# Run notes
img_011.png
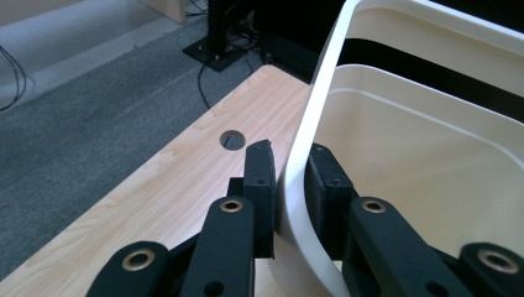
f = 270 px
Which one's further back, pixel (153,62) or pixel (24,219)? Pixel (153,62).
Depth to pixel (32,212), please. Roughly 101.5 cm from the viewpoint.
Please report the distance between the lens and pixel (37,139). It's about 120.3 cm away.
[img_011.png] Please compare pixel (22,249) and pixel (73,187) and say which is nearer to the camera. Pixel (22,249) is closer to the camera.
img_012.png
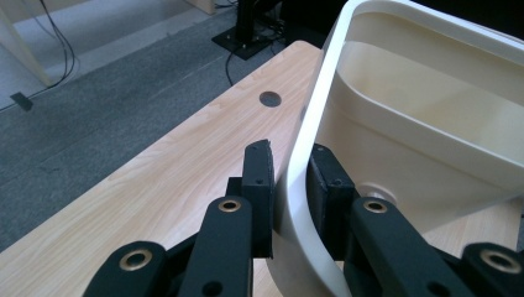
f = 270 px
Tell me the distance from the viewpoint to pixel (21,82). Maybe 140.0 cm.
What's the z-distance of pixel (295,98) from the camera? Roughly 60.4 cm.
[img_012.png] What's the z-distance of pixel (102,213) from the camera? About 40.5 cm.
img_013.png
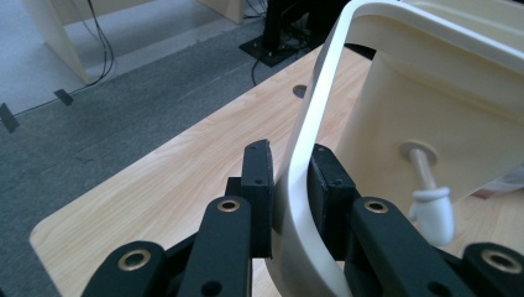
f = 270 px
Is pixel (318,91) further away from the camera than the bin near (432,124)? Nope.
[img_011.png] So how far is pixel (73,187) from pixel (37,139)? Best guess: 33.2 cm.
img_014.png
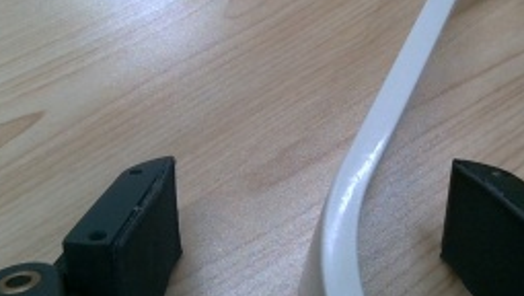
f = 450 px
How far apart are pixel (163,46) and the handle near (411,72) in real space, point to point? About 8.0 cm apart.
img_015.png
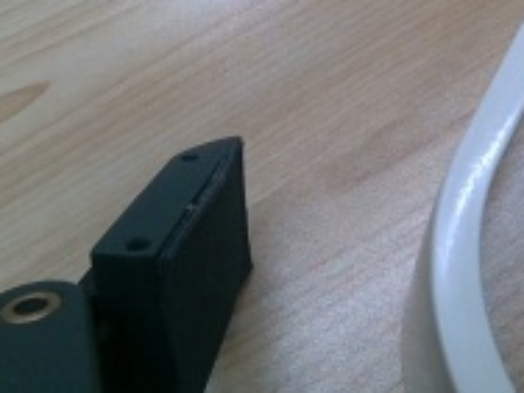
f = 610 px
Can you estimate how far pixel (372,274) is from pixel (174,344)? Somewhere around 4.5 cm.
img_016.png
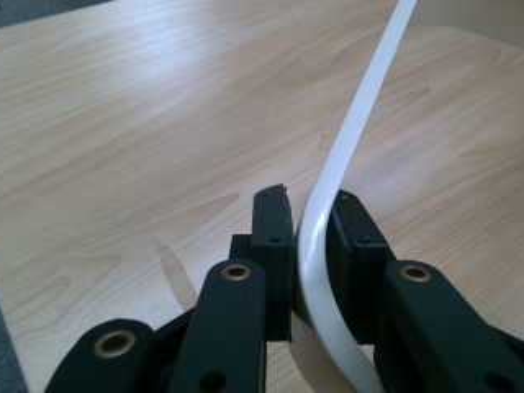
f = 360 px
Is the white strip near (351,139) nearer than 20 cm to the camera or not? Yep.
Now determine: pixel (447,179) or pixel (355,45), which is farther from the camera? Pixel (355,45) is further away.
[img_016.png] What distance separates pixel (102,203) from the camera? I'd estimate 19.8 cm.
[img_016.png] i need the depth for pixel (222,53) Depth: 26.4 cm.
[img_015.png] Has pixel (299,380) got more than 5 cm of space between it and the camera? Yep.
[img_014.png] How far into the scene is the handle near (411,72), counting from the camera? I'd estimate 9.2 cm.
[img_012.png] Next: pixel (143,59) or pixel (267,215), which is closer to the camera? It looks like pixel (267,215) is nearer.
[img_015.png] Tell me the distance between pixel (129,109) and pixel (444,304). Straight line: 8.2 cm.
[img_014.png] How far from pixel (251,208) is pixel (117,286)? They're about 5.0 cm apart.
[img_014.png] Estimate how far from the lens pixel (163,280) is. Its depth is about 8.7 cm.
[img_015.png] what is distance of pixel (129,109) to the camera Roughly 12.8 cm from the viewpoint.
